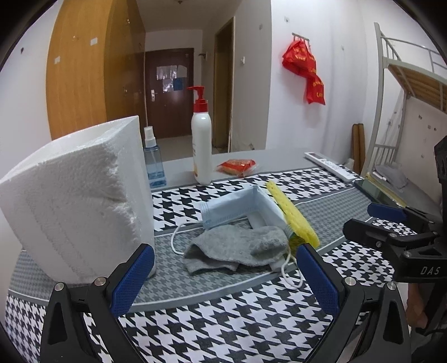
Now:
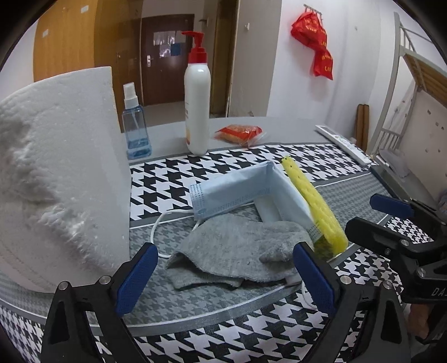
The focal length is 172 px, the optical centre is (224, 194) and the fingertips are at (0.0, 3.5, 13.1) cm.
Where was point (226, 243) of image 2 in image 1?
[225, 241]
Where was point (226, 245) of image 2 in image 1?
[225, 242]
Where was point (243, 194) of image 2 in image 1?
[237, 209]
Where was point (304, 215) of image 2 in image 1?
[280, 220]
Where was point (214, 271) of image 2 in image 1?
[217, 257]
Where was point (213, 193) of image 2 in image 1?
[215, 208]
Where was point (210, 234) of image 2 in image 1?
[214, 235]
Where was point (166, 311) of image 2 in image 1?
[182, 289]
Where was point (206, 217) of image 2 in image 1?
[211, 226]
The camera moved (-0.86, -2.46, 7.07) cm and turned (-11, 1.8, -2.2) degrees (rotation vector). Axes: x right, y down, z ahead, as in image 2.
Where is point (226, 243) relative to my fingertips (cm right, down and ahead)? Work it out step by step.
Match in image 1: (225, 241)
Lens distortion: small
Without the rotation = (225, 241) rotated by (11, -1.8, 2.2) degrees = (219, 207)
Parallax in y = 207 - 243 = -36 px
Pixels from centre = 207 - 194 = 13 px
Depth = (focal length × move down - pixels from centre × move ahead) / parallax = (172 × (-2.46) - 13 × 7.07) / (-36) = (-423.12 - 91.91) / (-36) = -515.03 / (-36) = 14.3 cm
Right of the camera = (x - centre x) × depth / focal length = (226 - 224) × 14.3 / 172 = 0.2 cm
Down from the camera = (y - centre y) × depth / focal length = (243 - 194) × 14.3 / 172 = 4.1 cm
From the fingertips = (right, down, depth) - fingertips = (0.2, 4.1, 14.3) - (0.0, 3.5, 13.1) = (0.2, 0.6, 1.2) cm
Between the fingers? maybe
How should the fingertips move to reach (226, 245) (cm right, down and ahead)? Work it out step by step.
Match in image 1: (225, 242)
Lens distortion: small
Without the rotation = (225, 242) rotated by (11, -1.8, 2.2) degrees = (218, 208)
Parallax in y = 208 - 245 = -37 px
Pixels from centre = 208 - 194 = 14 px
Depth = (focal length × move down - pixels from centre × move ahead) / parallax = (172 × (-2.46) - 14 × 7.07) / (-37) = (-423.12 - 98.98) / (-37) = -522.1 / (-37) = 14.1 cm
Right of the camera = (x - centre x) × depth / focal length = (226 - 224) × 14.1 / 172 = 0.2 cm
Down from the camera = (y - centre y) × depth / focal length = (245 - 194) × 14.1 / 172 = 4.2 cm
From the fingertips = (right, down, depth) - fingertips = (0.2, 4.2, 14.1) - (0.0, 3.5, 13.1) = (0.2, 0.7, 1.0) cm
Between the fingers? maybe
